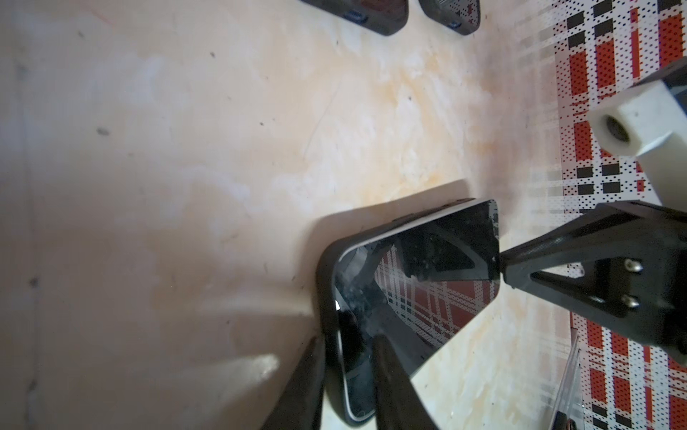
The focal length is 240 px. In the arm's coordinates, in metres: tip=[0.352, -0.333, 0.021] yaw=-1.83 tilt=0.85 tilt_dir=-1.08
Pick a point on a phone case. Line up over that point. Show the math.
Phone case: at (323, 283)
Where the gripper would land: (343, 351)
Offset right in the image ≈ -0.009 m
Offset up in the image ≈ 0.025 m
Image right, in the arm's axes = (cos(yaw), sin(yaw)) = (cos(-1.83), sin(-1.83)) = (-0.256, -0.967)
Image up, in the arm's axes = (-sin(yaw), cos(yaw)) = (0.967, -0.256)
Move = offset right × image right + offset up × image up = -0.009 × (-0.256, -0.967) + 0.025 × (0.967, -0.256) = (0.026, 0.002) m
Target = tip + move = (0.352, -0.333) + (0.026, 0.002) = (0.378, -0.331) m
Length of the move = √(0.026² + 0.002²) = 0.026 m
Lined up already (within 0.02 m)? 0.026 ≥ 0.02, so no
